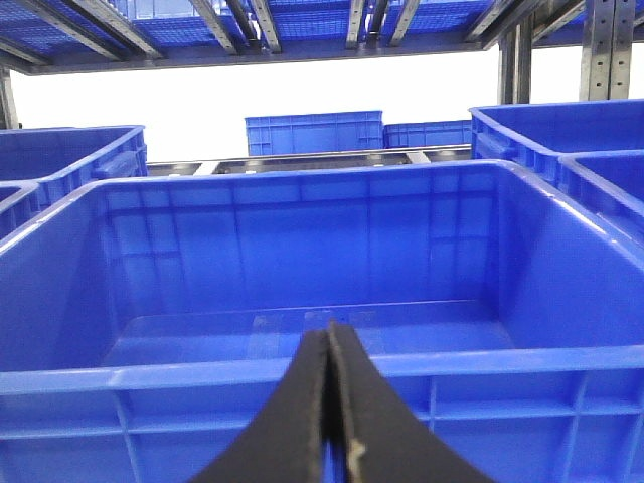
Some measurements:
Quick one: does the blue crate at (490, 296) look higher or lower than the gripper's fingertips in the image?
higher

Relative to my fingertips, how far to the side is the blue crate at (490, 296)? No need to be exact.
right by 18 centimetres

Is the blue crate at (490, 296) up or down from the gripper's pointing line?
down

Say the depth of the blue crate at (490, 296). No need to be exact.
52 centimetres

